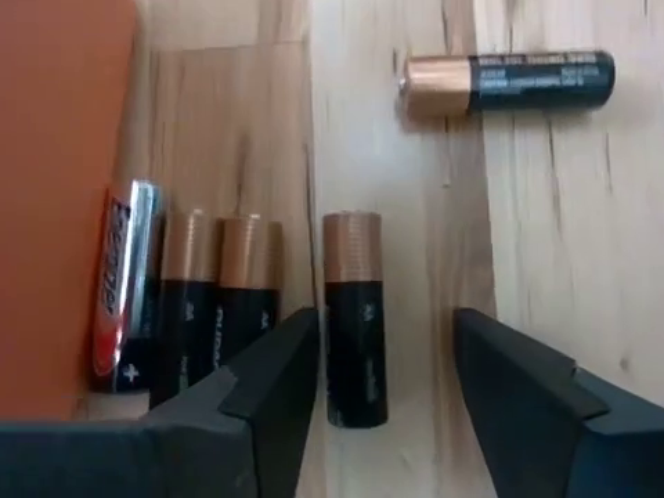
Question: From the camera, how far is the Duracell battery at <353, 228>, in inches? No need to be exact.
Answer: About 4 in.

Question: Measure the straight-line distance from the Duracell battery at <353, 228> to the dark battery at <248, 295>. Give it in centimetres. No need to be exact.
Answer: About 3 cm.

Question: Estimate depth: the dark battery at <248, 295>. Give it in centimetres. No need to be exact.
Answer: About 10 cm.

